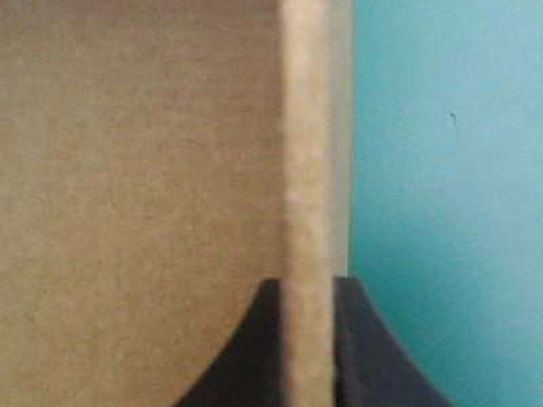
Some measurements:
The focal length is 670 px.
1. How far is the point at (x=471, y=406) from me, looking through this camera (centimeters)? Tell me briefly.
The depth of the point at (x=471, y=406) is 32.5 centimeters.
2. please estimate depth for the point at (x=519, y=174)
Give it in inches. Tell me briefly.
Looking through the camera, the point at (x=519, y=174) is about 13.5 inches away.
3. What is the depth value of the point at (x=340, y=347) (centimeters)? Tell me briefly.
The range from the camera to the point at (x=340, y=347) is 9.4 centimeters.
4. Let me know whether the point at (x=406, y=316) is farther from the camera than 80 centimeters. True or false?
False
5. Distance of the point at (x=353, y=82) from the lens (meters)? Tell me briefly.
The point at (x=353, y=82) has a depth from the camera of 0.386 meters.
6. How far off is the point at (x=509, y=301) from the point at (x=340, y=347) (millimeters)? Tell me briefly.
The distance from the point at (x=340, y=347) to the point at (x=509, y=301) is 262 millimeters.
